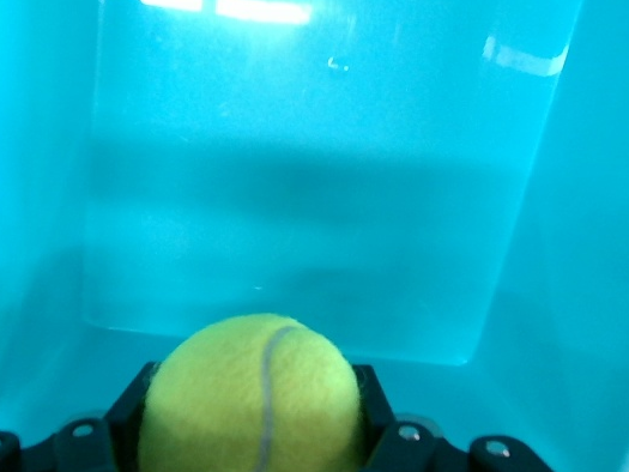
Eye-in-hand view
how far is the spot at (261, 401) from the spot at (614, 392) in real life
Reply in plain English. Approximately 6.1 inches.
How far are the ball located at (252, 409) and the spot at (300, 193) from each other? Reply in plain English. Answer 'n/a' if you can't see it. That's roughly 5.2 inches.
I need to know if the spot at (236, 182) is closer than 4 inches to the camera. No
